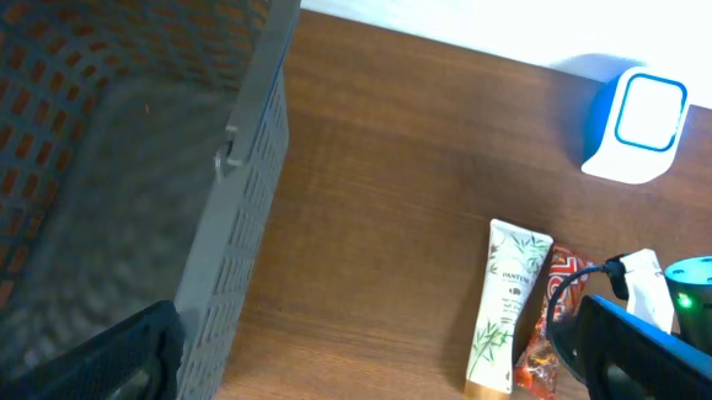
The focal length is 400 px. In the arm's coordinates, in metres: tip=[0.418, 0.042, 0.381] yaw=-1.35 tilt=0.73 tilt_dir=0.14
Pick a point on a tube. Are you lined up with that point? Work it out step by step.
Tube: at (520, 246)
Spot straight below the gripper: (356, 297)
Error right in the image ≈ 0.198 m
Error up in the image ≈ 0.062 m
Image right, in the arm's axes = (cos(yaw), sin(yaw)) = (cos(-1.35), sin(-1.35)) = (0.219, -0.976)
Image up, in the arm's axes = (-sin(yaw), cos(yaw)) = (0.976, 0.219)
Move = error right * image right + error up * image up = 0.198 * (0.219, -0.976) + 0.062 * (0.976, 0.219) = (0.104, -0.180) m
Goal = tip + move = (0.418, 0.042) + (0.104, -0.180) = (0.522, -0.138) m
Length of the move = sqrt(0.104^2 + (-0.180)^2) = 0.208 m
Lined up (within 0.02 m)? 0.208 >= 0.02, so no
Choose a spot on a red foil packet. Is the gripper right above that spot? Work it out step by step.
Red foil packet: at (536, 364)
Spot straight below the gripper: (356, 297)
Error right in the image ≈ 0.206 m
Error up in the image ≈ -0.072 m
Image right, in the arm's axes = (cos(yaw), sin(yaw)) = (cos(-1.35), sin(-1.35)) = (0.219, -0.976)
Image up, in the arm's axes = (-sin(yaw), cos(yaw)) = (0.976, 0.219)
Move = error right * image right + error up * image up = 0.206 * (0.219, -0.976) + (-0.072) * (0.976, 0.219) = (-0.025, -0.217) m
Goal = tip + move = (0.418, 0.042) + (-0.025, -0.217) = (0.393, -0.175) m
Length of the move = sqrt((-0.025)^2 + (-0.217)^2) = 0.218 m
Lined up (within 0.02 m)? 0.218 >= 0.02, so no
